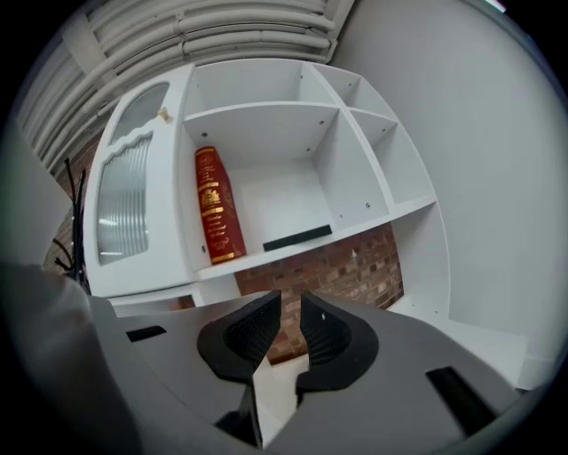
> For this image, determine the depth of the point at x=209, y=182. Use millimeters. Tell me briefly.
The point at x=209, y=182 is at a depth of 251 mm.
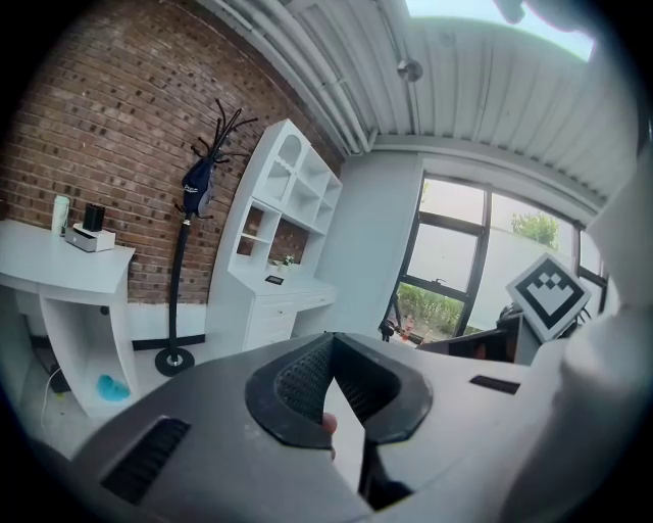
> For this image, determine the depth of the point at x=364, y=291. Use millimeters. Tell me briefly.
The point at x=364, y=291 is at a depth of 1703 mm.
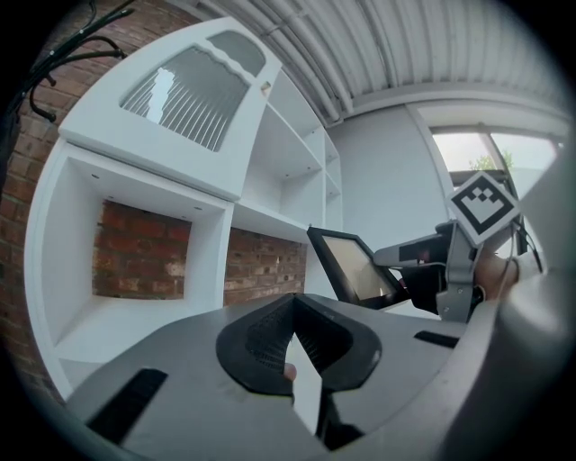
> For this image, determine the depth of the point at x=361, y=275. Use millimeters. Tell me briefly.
The point at x=361, y=275 is at a depth of 163 mm.
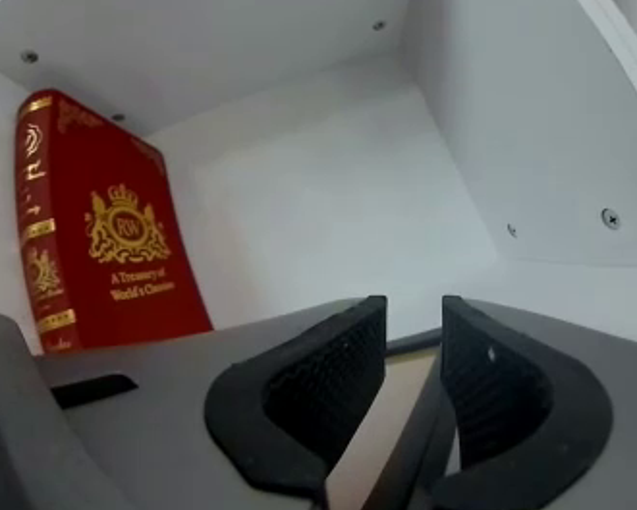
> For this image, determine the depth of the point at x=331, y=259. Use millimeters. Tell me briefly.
The point at x=331, y=259 is at a depth of 330 mm.
